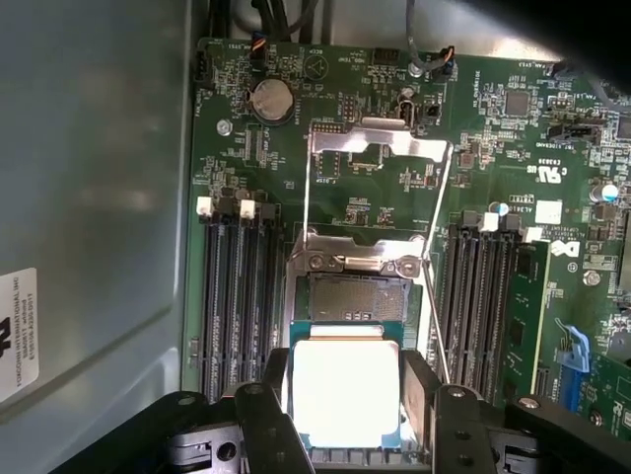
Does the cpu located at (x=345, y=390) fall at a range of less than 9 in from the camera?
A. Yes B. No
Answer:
A
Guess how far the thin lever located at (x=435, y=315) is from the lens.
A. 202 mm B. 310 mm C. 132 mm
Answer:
A
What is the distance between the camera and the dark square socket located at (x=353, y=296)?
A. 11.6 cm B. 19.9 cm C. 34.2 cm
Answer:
B
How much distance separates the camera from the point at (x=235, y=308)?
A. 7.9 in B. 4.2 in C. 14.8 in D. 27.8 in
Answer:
A
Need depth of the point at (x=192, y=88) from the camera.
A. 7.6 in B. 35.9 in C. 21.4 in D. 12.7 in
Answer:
A
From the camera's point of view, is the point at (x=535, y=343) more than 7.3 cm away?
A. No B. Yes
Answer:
B
